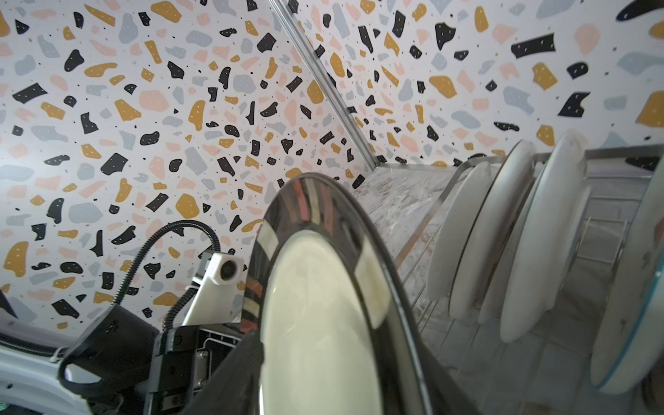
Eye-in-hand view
For the point at (552,33) versus the point at (171,73), closer to the camera is the point at (552,33).
For the point at (169,404) versus the point at (230,204), closer to the camera is the point at (169,404).
For the point at (235,1) versus the point at (570,73), closer to the camera is the point at (570,73).
The range from the camera to the point at (191,22) is 615 mm.
From the point at (169,404) to the point at (570,73) it is 605 mm.
